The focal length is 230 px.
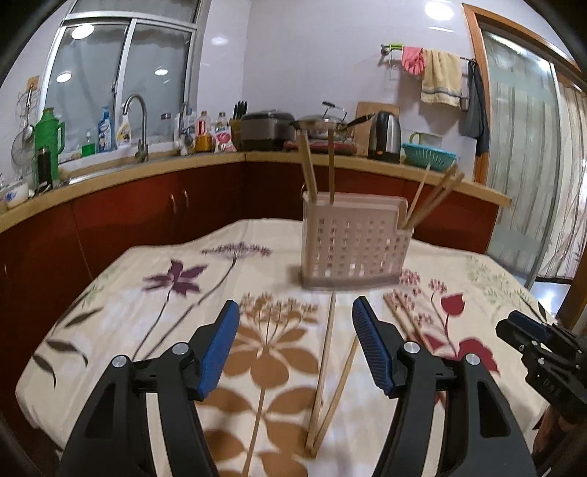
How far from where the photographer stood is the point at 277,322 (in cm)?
29.1

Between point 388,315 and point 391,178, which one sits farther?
point 391,178

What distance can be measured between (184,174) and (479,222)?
1.08 metres

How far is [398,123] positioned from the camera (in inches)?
30.79

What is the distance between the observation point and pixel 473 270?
422mm

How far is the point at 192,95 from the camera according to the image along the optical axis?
1.17 m

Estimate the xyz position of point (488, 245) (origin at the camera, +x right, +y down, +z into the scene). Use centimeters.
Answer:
(69.9, -0.4, 59.0)

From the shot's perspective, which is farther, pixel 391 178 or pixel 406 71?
pixel 406 71

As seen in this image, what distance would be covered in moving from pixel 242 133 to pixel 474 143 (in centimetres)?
118.8

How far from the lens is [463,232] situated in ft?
2.07

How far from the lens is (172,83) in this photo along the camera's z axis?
109.0cm

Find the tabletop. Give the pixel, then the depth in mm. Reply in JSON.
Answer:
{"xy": [121, 294], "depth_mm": 301}

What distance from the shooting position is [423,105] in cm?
92.9

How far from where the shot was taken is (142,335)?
0.773 feet

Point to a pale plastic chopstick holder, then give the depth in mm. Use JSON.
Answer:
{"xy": [354, 246], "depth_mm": 326}

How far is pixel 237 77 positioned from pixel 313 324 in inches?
73.13

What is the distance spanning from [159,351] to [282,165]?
84.8 cm

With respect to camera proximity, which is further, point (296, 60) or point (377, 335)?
point (296, 60)

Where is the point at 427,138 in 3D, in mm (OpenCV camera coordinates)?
(641, -523, 854)
